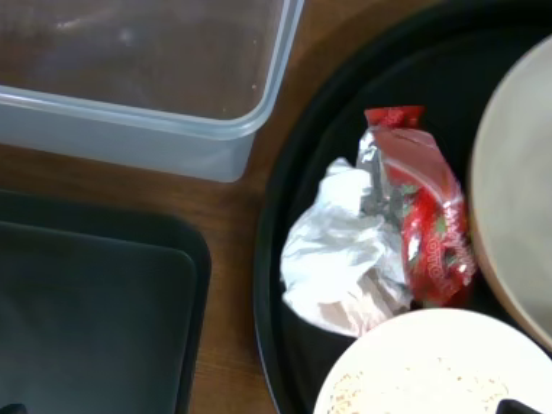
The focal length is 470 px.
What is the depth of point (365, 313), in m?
0.236
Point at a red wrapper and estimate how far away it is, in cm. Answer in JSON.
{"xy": [441, 267], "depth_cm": 23.8}
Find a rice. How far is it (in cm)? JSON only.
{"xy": [412, 413], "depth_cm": 22.4}
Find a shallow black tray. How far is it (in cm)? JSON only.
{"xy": [436, 64], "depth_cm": 29.3}
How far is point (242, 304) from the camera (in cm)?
26.4
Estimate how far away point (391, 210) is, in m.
0.236
